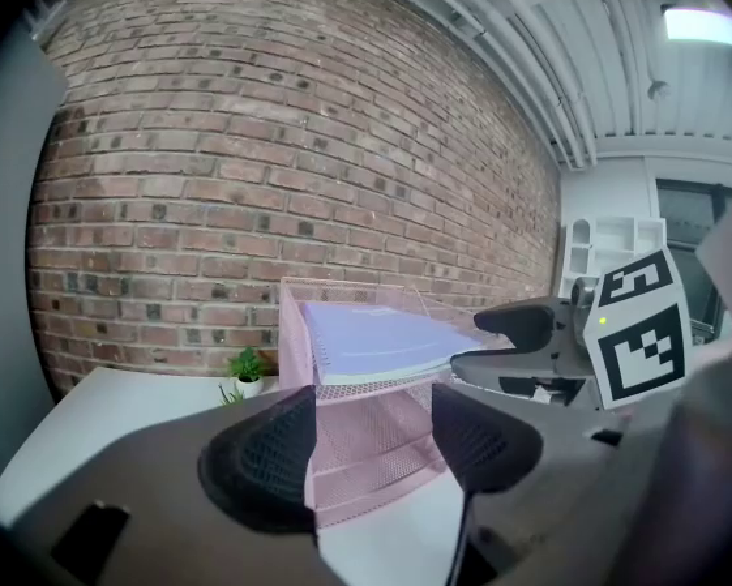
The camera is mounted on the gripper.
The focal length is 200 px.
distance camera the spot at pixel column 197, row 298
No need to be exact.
381 mm
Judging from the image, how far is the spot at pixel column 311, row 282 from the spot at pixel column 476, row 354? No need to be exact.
427 mm
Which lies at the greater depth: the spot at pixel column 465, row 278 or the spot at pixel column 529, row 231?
The spot at pixel column 529, row 231
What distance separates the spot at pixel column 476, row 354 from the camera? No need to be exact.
159 mm
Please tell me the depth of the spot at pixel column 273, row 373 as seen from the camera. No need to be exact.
496 mm
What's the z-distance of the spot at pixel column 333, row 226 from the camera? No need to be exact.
504 mm
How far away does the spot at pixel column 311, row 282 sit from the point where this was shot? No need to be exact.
501 mm
